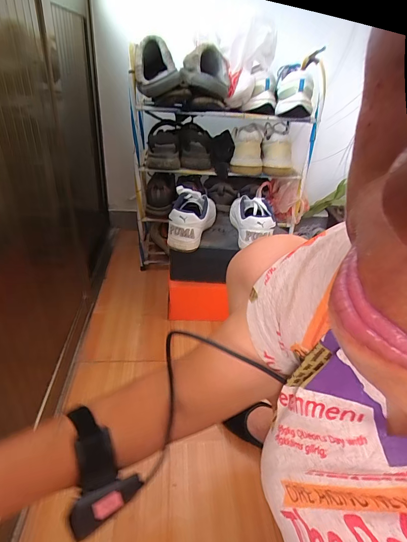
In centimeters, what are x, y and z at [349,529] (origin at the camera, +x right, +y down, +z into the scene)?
(9.4, 16.6, 20.2)

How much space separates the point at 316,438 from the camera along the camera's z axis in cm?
24.0

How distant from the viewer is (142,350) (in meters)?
0.82

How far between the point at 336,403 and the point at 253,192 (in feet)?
2.88

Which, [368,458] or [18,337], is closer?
[368,458]

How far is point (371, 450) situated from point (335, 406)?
0.04 m

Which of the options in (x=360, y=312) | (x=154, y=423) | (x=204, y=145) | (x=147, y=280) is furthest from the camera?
(x=147, y=280)

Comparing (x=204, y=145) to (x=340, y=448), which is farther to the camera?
(x=204, y=145)

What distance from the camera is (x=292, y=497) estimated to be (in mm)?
246

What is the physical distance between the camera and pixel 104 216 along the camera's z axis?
139.5 cm

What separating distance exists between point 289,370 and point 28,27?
0.79 m

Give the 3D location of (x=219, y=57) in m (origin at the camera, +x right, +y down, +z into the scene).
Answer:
(0.044, -0.592, 0.869)

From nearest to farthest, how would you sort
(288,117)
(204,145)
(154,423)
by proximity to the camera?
(154,423) → (288,117) → (204,145)

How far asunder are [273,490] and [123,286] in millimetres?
852

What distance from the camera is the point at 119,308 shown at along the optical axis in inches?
37.20

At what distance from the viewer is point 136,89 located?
853mm

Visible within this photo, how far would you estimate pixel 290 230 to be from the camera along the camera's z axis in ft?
3.56

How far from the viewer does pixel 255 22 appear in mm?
800

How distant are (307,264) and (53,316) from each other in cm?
100.6

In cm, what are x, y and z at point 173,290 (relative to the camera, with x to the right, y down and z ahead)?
(-8.7, 5.4, 89.8)

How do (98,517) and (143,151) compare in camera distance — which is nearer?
(98,517)

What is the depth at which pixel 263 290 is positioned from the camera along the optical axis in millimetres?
306

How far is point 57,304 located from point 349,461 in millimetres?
1057
